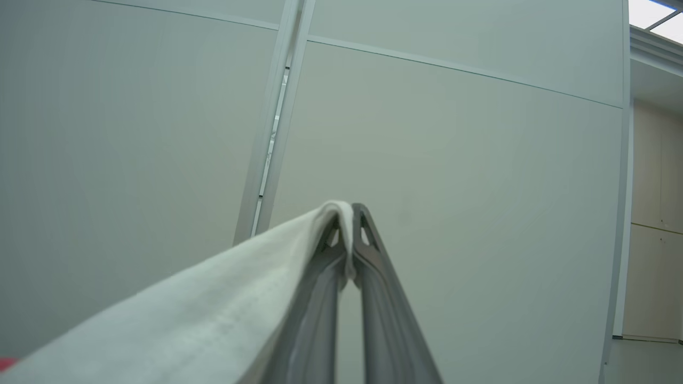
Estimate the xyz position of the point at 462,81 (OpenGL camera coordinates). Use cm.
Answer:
(34.0, 30.7, -72.0)

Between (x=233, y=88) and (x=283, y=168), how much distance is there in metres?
0.251

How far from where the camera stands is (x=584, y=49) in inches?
29.46

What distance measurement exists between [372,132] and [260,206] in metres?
0.349

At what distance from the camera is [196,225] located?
2.109ft

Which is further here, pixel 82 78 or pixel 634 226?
pixel 634 226

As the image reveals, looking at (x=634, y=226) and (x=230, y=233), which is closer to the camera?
(x=230, y=233)

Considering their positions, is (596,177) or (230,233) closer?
(230,233)

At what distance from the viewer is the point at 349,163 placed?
2.252 feet

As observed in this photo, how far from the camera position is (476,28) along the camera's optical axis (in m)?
0.732

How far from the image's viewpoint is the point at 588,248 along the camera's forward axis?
2.302 ft

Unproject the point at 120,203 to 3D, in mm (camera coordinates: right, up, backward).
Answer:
(-541, -28, -632)

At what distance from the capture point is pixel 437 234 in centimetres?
68.2

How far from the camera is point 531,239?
694 millimetres

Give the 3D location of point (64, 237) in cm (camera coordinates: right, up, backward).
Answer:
(-67.1, -11.0, -61.1)

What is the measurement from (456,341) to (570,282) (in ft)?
1.164

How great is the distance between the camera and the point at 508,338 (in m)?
0.668

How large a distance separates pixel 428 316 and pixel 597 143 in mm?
694

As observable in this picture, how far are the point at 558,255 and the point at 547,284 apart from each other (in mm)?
85

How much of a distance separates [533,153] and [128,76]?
110.8 cm

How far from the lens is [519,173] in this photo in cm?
70.8
